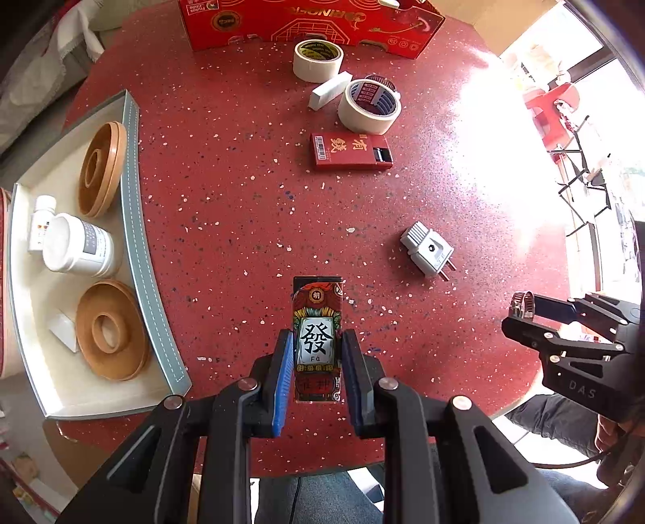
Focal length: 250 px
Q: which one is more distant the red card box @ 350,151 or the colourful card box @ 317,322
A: It's the red card box.
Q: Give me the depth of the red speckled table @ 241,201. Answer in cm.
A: About 16.6cm.
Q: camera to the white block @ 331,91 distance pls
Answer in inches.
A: 6.5in or so.
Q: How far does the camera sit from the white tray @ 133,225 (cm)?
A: It's roughly 14.7cm from the lens.
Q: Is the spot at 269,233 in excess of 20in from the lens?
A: No
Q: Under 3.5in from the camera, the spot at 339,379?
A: No
